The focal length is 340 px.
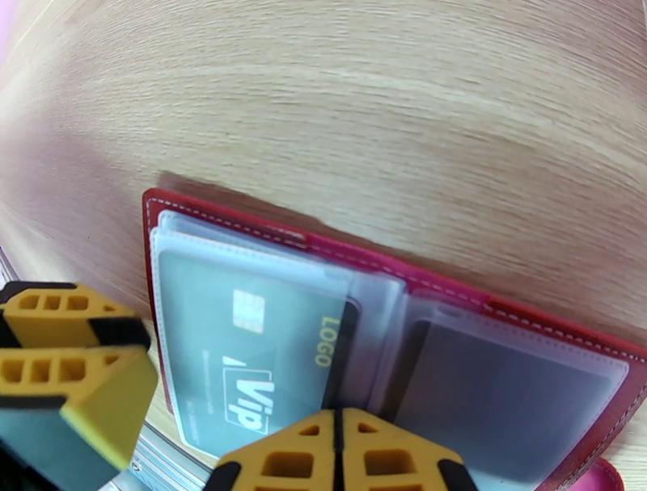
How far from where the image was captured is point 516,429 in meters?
0.068

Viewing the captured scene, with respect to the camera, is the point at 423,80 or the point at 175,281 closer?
the point at 423,80

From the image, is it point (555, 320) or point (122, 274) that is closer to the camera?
point (555, 320)

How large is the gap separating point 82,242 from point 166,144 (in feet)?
0.303

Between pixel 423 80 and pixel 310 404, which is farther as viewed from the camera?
pixel 310 404

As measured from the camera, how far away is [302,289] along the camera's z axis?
0.252ft

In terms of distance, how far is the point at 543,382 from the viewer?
0.207ft

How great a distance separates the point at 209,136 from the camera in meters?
0.085

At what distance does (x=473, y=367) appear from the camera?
69mm

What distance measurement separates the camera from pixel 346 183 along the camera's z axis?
7.5 centimetres

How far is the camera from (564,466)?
65 mm

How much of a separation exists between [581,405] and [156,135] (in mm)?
146

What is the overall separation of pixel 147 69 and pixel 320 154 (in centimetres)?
7.4

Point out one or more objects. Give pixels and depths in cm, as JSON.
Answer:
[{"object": "dark Vip card", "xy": [243, 354], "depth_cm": 8.8}]

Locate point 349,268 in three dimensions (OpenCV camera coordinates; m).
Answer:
(0.003, 0.003, 0.075)

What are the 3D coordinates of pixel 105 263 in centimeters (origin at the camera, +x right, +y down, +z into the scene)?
(-10.6, 0.5, 12.9)

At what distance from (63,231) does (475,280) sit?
20.3cm

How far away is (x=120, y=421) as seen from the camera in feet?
0.252
